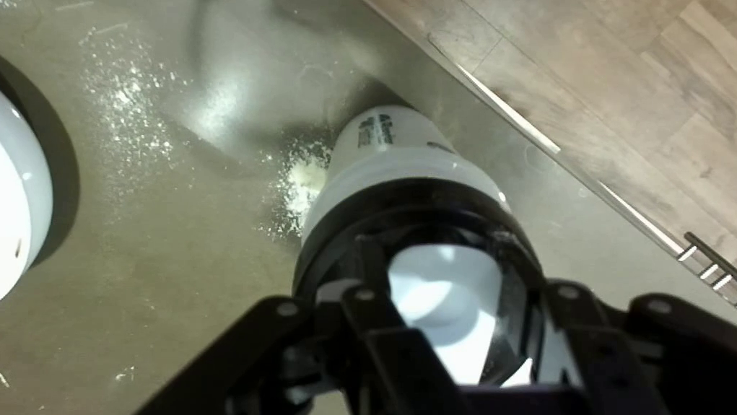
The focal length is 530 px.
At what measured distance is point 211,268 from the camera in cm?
36.7

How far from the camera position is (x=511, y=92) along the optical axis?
4.256ft

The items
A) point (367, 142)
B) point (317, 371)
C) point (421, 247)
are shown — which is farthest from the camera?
point (367, 142)

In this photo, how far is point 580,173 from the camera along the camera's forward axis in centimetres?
36.3

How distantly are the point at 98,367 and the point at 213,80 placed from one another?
0.248 meters

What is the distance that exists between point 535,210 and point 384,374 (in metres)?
0.290

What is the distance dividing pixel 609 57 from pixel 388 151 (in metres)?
1.231

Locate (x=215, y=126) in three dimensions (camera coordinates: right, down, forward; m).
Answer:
(-0.095, -0.050, 0.324)

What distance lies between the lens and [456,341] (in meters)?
0.170

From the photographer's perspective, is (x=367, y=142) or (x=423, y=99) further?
(x=423, y=99)

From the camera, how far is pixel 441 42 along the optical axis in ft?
4.076

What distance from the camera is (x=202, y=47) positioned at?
0.996ft

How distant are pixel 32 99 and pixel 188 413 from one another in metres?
0.301

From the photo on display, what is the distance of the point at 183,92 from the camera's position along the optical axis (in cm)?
31.4

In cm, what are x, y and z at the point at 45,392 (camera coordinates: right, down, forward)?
(-25.9, 14.9, 41.0)

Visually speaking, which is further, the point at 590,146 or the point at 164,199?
the point at 590,146

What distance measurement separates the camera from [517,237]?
0.168 meters

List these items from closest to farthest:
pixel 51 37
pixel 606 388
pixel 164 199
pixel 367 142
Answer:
1. pixel 606 388
2. pixel 367 142
3. pixel 51 37
4. pixel 164 199

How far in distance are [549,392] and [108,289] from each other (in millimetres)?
351

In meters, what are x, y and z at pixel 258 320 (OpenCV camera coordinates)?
(-0.024, 0.025, 0.114)

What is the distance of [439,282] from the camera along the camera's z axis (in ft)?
0.546

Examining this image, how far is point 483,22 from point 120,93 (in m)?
1.061

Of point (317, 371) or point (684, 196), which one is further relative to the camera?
point (684, 196)
